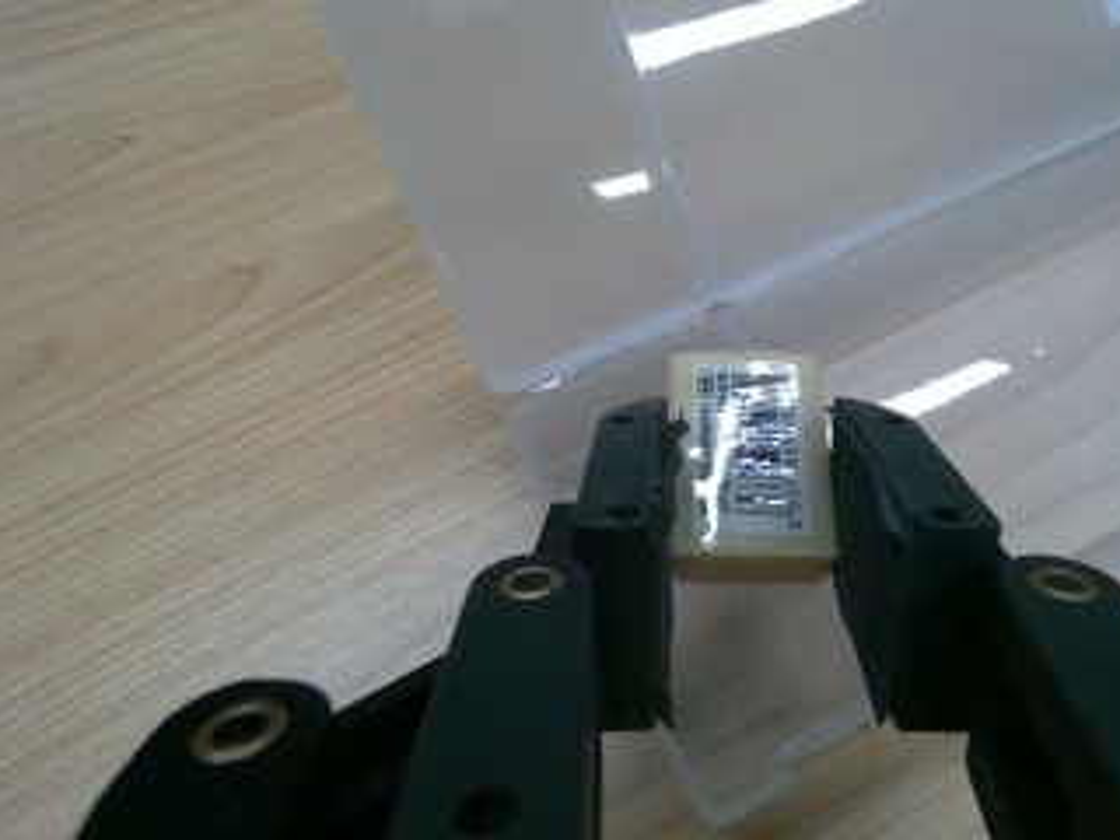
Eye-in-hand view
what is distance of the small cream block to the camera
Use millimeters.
97
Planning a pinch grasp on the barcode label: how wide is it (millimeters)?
16
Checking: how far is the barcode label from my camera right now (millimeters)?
101
